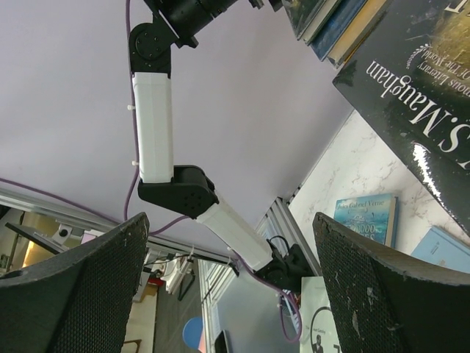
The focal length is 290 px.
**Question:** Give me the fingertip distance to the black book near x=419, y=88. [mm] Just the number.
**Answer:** 102

